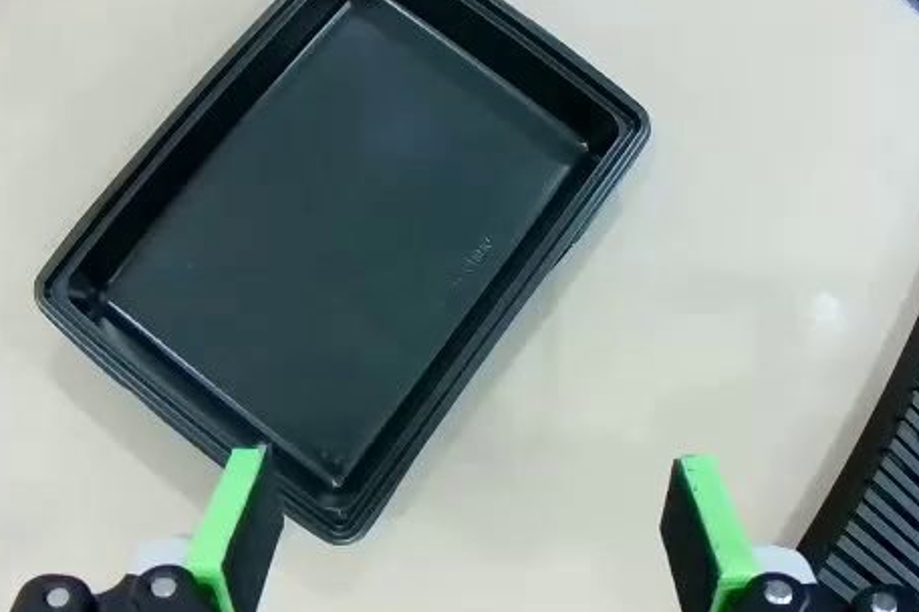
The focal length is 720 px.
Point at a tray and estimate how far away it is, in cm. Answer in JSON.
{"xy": [321, 244], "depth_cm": 26.1}
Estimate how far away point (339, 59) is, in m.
0.272
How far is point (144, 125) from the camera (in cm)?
25.9
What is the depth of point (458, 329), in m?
0.264
